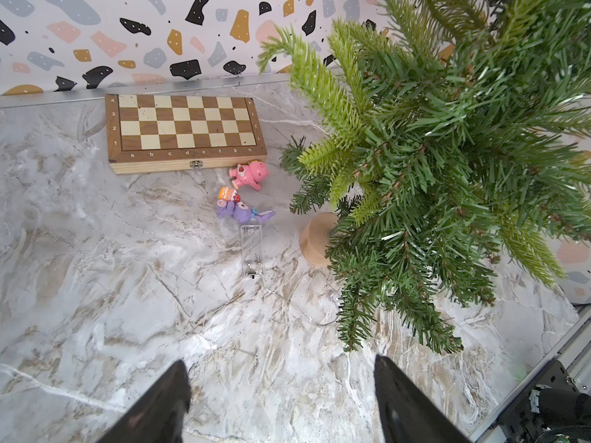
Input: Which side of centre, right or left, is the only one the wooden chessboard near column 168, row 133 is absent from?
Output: right
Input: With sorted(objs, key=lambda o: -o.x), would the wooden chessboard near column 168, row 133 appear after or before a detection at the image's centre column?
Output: after
